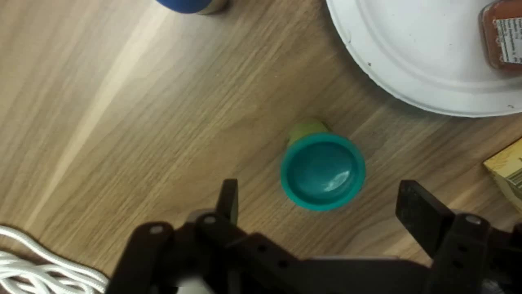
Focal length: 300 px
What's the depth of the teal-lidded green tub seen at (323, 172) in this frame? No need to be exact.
7 inches
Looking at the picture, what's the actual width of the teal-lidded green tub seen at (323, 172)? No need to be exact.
2 inches
